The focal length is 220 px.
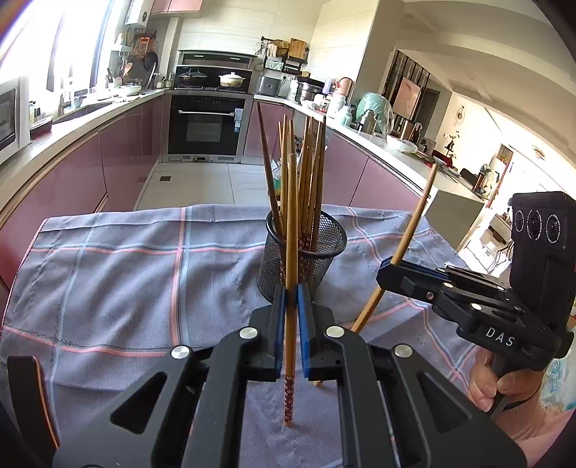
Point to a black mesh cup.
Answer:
(306, 252)

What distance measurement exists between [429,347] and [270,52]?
2.877m

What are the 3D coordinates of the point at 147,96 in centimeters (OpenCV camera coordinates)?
(-100.7, -96.2, 110.2)

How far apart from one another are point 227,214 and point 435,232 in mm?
540

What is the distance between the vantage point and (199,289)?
0.797 feet

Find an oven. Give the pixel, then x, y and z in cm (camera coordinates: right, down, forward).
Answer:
(207, 130), at (-83.9, -104.6, 197.9)

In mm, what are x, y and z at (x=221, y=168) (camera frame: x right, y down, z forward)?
(-708, -665, 2161)

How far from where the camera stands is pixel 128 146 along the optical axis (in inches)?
39.38

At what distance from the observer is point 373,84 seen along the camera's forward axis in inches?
58.01

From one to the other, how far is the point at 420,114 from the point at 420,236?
4140 mm

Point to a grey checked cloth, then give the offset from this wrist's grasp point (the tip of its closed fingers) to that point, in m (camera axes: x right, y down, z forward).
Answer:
(126, 274), offset (-0.205, 0.017, 0.089)

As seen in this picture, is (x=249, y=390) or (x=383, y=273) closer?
(x=383, y=273)

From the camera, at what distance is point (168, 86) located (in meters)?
1.746

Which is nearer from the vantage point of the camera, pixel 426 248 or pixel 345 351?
pixel 345 351

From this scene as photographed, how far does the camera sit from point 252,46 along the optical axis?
1880 mm

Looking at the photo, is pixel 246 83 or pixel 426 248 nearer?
pixel 426 248

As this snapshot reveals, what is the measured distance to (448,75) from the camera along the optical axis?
7.795ft

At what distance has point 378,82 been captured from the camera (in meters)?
1.470

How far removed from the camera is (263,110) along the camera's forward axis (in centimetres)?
200.0

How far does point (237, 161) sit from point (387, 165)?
1823 millimetres
